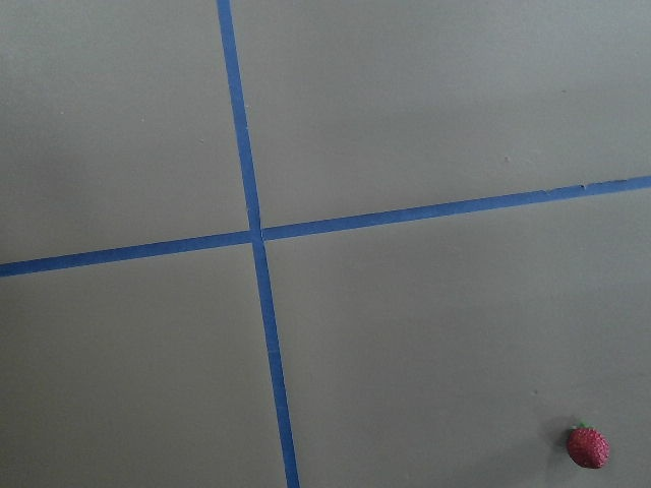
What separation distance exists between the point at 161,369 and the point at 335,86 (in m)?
0.262

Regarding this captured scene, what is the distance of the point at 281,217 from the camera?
37.4 centimetres

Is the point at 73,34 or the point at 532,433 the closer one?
the point at 73,34

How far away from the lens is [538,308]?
385mm

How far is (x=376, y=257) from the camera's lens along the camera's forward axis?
378 mm

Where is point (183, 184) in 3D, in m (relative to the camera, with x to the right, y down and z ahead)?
(-0.111, -0.049, 0.370)

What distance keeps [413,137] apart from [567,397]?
24.7cm

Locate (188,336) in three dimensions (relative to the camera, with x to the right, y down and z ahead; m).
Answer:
(-0.109, 0.071, 0.375)

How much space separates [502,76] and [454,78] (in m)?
0.039

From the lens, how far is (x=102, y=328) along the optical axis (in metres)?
0.372

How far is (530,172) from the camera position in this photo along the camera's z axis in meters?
0.380

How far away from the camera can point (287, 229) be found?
14.76 inches

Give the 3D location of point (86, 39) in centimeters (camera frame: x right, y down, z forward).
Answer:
(-18.4, -16.0, 36.4)

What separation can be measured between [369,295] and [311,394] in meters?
0.093

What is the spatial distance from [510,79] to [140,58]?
11.44 inches

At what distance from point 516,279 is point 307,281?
0.553 ft

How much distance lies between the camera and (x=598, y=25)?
37.8 cm

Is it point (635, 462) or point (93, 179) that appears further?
point (635, 462)

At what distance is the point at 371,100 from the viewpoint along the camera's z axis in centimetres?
37.4

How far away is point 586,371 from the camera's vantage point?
38.8cm

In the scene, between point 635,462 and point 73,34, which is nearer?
point 73,34
